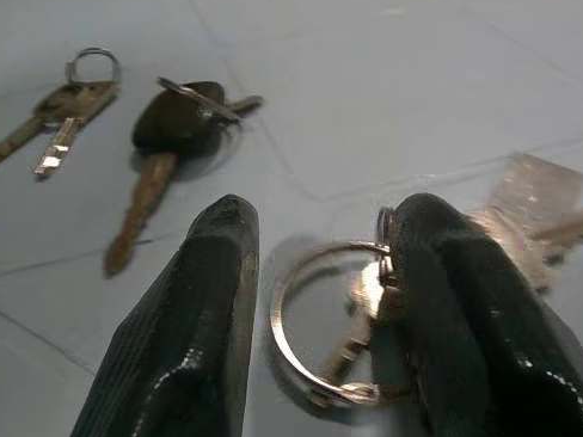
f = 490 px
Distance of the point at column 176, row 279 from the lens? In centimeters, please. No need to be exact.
7 cm

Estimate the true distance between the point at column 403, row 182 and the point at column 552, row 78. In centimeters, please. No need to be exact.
7 cm

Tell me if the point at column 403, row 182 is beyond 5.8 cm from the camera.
yes

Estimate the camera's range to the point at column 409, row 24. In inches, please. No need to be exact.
8 in

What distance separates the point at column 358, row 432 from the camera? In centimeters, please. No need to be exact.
10 cm

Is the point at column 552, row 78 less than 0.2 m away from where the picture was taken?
yes

